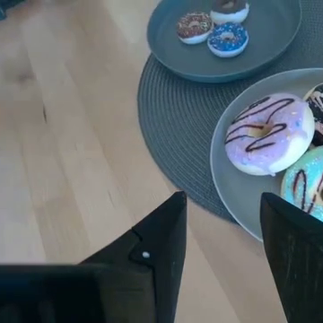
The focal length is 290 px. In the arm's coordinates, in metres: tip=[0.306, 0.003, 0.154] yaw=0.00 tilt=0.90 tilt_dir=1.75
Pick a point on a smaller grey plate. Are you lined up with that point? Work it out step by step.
Smaller grey plate: pixel (273, 45)
Where the gripper would land if lowered straight down: (254, 277)
Error right in the image ≈ 0.047 m
Error up in the image ≈ 0.262 m
Image right, in the arm's axes = (cos(yaw), sin(yaw)) = (cos(0.00), sin(0.00)) = (1.000, 0.000)
Image up, in the arm's axes = (-sin(yaw), cos(yaw)) = (0.000, 1.000)
Move = error right × image right + error up × image up = 0.047 × (1.000, 0.000) + 0.262 × (0.000, 1.000) = (0.047, 0.262) m
Target = tip + move = (0.306, 0.003) + (0.047, 0.262) = (0.353, 0.265) m
Distance to move = √(0.047² + 0.262²) = 0.266 m
Lined up (within 0.02 m)? 0.266 ≥ 0.02, so no
